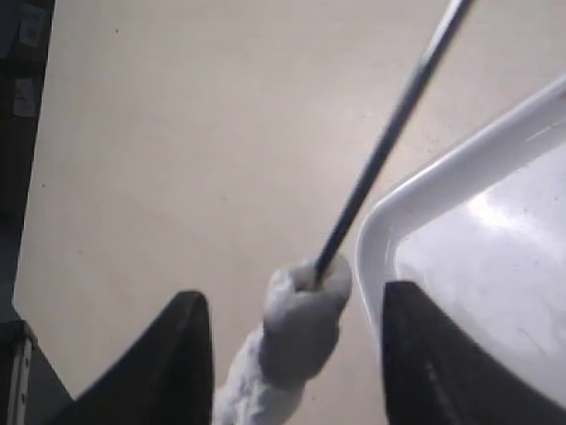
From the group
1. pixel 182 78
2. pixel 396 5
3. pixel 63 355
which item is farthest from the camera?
pixel 63 355

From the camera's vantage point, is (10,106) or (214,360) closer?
(214,360)

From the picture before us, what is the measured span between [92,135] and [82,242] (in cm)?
10.6

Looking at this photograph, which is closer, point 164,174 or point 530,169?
point 530,169

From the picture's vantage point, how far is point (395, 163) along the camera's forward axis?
0.285 meters

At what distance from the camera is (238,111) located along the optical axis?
39.6cm

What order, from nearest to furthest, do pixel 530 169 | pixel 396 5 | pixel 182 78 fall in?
1. pixel 530 169
2. pixel 396 5
3. pixel 182 78

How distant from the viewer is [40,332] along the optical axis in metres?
0.704

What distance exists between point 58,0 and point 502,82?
2.106ft

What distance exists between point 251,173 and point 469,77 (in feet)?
0.534

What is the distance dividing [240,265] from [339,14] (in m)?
0.162

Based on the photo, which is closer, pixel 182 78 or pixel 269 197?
pixel 269 197

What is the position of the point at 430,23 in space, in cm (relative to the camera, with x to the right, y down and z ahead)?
(6.6, -8.4, 27.1)

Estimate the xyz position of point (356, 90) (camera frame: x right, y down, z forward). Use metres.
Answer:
(0.037, -0.062, 0.308)

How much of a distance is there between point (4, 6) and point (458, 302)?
1.595 m

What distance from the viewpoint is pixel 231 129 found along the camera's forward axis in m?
0.402

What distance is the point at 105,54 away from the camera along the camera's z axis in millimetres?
597

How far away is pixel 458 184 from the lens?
254 mm

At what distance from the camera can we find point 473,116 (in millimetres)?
251

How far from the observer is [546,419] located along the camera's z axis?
0.073m

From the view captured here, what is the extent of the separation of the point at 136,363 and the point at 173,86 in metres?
0.406

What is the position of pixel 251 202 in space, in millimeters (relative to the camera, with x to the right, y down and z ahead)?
(-19, -6, 379)

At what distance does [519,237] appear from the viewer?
0.232 meters
